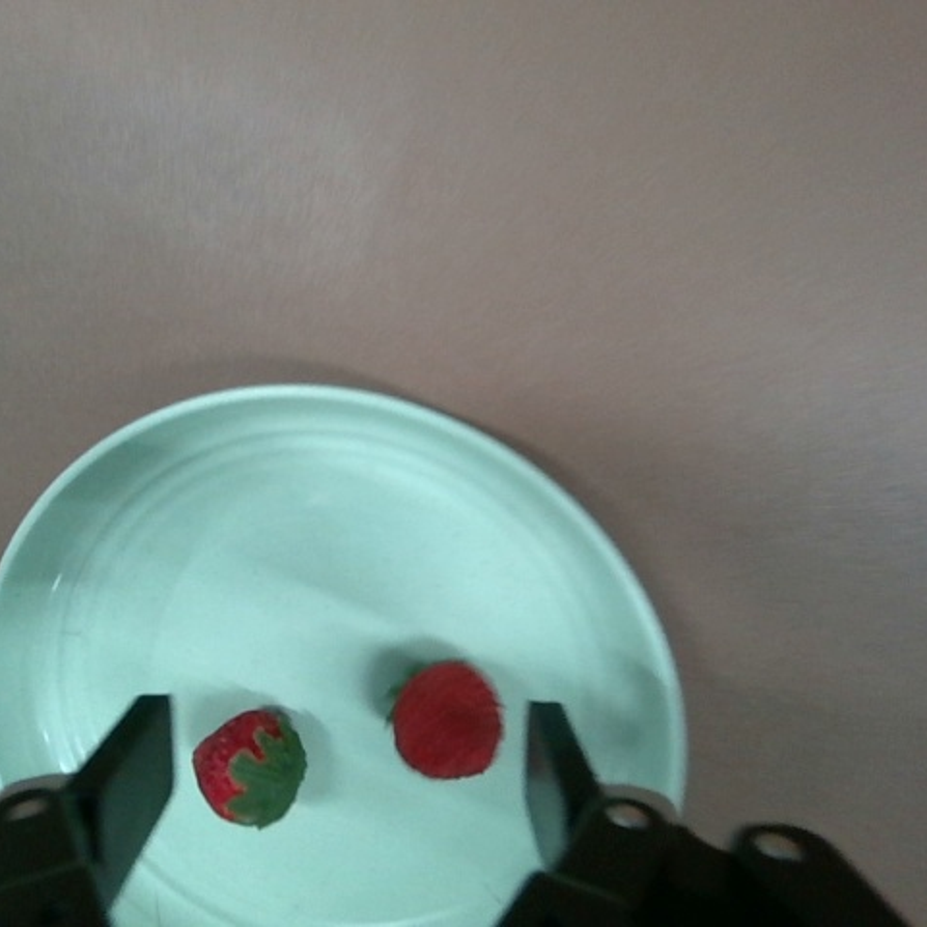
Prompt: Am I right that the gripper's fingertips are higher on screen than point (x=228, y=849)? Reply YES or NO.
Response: YES

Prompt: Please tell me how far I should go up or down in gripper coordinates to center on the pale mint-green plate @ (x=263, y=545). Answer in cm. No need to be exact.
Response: up 4 centimetres

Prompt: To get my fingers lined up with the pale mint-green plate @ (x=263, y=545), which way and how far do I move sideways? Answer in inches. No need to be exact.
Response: left 1 inch

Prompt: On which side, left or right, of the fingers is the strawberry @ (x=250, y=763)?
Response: left

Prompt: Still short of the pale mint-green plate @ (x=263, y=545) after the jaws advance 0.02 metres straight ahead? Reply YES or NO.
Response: YES

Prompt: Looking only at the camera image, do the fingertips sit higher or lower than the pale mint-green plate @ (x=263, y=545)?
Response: lower

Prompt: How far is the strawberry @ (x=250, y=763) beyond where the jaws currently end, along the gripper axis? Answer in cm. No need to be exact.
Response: approximately 4 centimetres

